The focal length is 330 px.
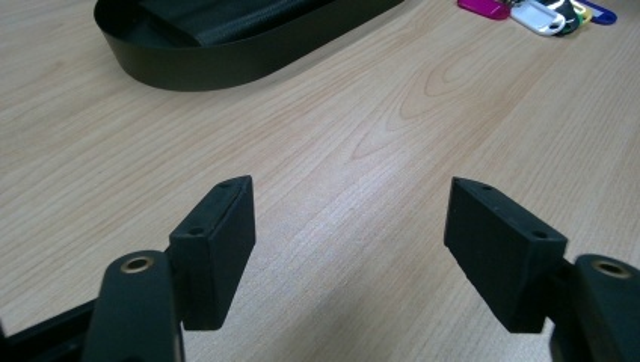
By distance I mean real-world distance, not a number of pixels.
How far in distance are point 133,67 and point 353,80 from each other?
0.149 meters

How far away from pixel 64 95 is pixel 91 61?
42 mm

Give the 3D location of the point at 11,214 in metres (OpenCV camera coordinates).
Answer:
(-0.151, 0.016, 0.159)

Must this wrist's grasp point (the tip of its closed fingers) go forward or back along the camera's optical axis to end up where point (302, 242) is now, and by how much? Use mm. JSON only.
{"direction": "forward", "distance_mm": 36}

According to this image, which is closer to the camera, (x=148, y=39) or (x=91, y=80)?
(x=91, y=80)

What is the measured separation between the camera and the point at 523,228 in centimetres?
7.0

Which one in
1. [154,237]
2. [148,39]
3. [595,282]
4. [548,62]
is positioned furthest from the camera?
[148,39]

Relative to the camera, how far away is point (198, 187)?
170mm

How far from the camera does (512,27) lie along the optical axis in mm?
270

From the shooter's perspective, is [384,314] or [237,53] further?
[237,53]

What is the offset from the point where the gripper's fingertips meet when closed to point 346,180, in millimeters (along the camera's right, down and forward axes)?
(4, -8, 58)

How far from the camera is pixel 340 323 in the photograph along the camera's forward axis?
127mm

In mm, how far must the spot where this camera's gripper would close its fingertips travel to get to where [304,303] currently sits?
49

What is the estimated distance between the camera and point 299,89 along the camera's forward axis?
0.221 metres

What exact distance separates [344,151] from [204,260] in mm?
127

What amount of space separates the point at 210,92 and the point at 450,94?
0.526 ft

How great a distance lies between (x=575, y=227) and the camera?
15.3 centimetres

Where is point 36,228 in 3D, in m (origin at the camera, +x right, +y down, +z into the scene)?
(-0.135, 0.022, 0.154)

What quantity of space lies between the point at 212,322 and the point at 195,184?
0.111 metres

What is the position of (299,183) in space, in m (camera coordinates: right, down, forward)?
(-0.011, 0.001, 0.171)

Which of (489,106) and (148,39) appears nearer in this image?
(489,106)

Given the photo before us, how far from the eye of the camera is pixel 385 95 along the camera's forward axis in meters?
0.216

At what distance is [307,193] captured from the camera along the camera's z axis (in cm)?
16.7

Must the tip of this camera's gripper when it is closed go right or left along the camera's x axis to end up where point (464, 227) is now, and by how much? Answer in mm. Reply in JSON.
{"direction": "right", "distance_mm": 30}

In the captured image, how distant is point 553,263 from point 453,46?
23.1cm

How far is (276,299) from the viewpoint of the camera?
13.3 centimetres

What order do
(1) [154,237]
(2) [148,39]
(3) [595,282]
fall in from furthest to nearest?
(2) [148,39], (1) [154,237], (3) [595,282]
